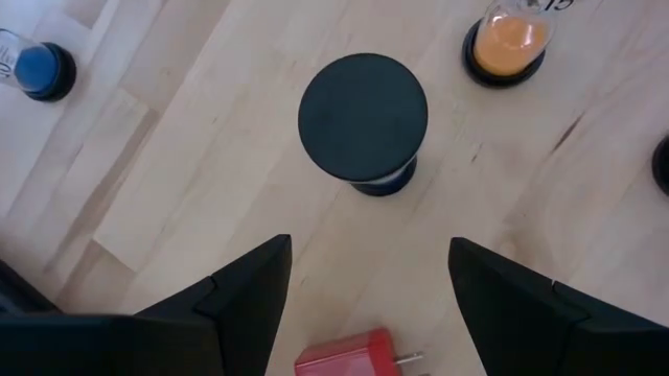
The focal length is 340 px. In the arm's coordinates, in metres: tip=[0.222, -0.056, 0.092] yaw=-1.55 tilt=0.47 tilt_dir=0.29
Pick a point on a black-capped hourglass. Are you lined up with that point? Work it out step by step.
Black-capped hourglass: pixel (363, 120)
Spot straight below the gripper: (377, 239)
Offset right in the picture ≈ -0.001 m
Offset up in the picture ≈ 0.045 m
Picture right, in the arm's axes = (cos(yaw), sin(yaw)) = (cos(-1.55), sin(-1.55)) = (0.021, -1.000)
Picture up, in the arm's axes = (-sin(yaw), cos(yaw)) = (1.000, 0.021)
Move = offset right × picture right + offset up × picture up = -0.001 × (0.021, -1.000) + 0.045 × (1.000, 0.021) = (0.045, 0.002) m
Target = tip + move = (0.222, -0.056) + (0.045, 0.002) = (0.267, -0.054) m
Distance to move = √(0.045² + 0.002²) = 0.045 m
Lined up (within 0.02 m)? 0.045 ≥ 0.02, so no
